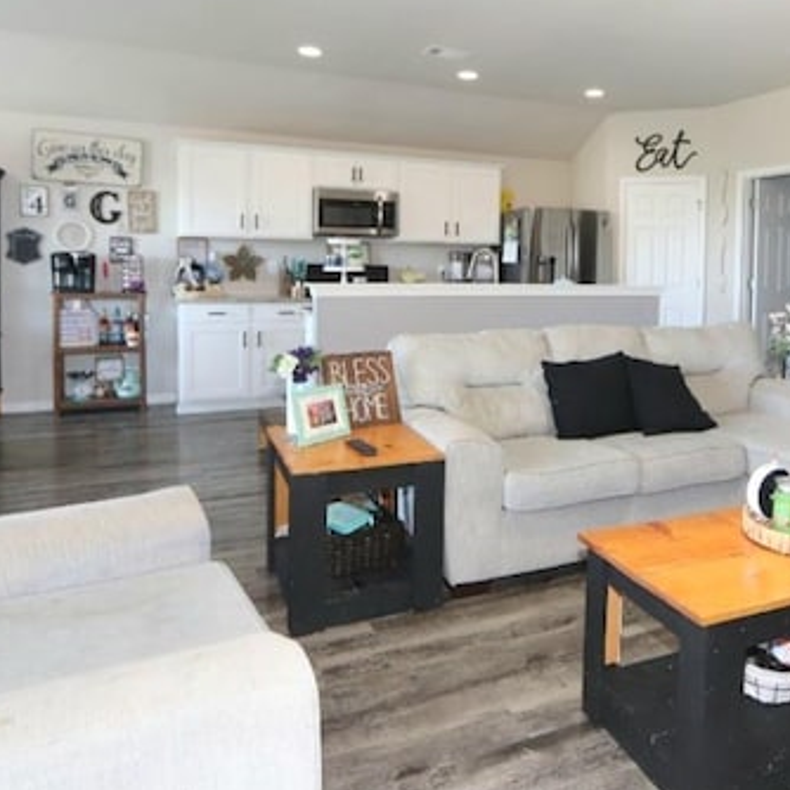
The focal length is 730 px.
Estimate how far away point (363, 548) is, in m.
2.656
